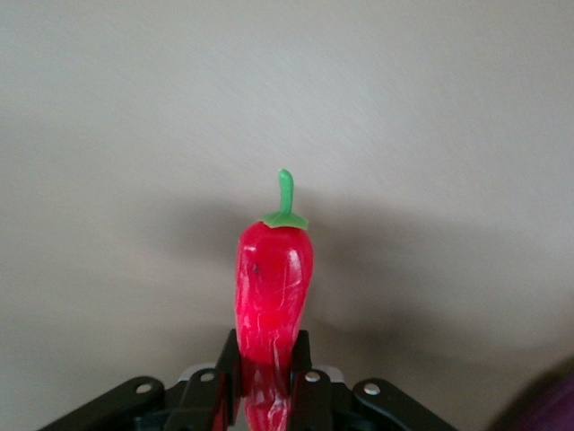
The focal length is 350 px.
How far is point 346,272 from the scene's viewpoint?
6.67 inches

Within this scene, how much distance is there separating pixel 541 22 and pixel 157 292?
21.6cm

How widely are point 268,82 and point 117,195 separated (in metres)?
0.092

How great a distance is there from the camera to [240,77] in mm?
161

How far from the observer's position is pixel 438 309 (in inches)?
6.64

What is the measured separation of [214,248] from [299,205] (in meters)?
0.047

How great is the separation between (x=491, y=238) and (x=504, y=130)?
0.049m

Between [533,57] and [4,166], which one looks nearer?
[533,57]

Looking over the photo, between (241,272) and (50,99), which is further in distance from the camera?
(50,99)

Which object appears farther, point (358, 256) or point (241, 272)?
point (358, 256)

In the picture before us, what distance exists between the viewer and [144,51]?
0.533 ft

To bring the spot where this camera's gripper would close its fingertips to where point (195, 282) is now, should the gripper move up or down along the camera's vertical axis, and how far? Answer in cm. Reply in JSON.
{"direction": "up", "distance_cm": 3.0}

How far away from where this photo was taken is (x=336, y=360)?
17.5 cm

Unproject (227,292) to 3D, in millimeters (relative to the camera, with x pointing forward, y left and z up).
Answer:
(175, 31, -37)

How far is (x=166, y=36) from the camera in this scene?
0.528 ft

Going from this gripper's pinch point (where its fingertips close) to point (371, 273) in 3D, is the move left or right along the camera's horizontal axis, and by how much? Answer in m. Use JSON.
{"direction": "right", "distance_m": 0.050}

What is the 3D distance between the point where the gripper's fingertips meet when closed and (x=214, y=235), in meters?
0.061

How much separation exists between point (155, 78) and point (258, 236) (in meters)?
0.097

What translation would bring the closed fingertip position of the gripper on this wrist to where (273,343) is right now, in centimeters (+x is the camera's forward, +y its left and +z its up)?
(-3.4, -0.4, 1.6)

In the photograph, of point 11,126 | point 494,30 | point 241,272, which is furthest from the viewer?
point 11,126

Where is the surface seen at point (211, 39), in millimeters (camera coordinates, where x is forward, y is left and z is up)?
(160, 36, 83)

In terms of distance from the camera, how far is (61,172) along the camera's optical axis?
17.3 cm

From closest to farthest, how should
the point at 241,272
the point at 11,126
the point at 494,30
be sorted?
the point at 241,272, the point at 494,30, the point at 11,126

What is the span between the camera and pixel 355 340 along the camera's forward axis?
0.173 meters

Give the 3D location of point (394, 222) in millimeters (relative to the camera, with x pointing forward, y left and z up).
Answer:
(164, -49, -1)

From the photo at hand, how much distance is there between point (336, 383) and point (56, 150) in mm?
169

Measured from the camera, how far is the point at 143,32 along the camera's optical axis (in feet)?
0.529
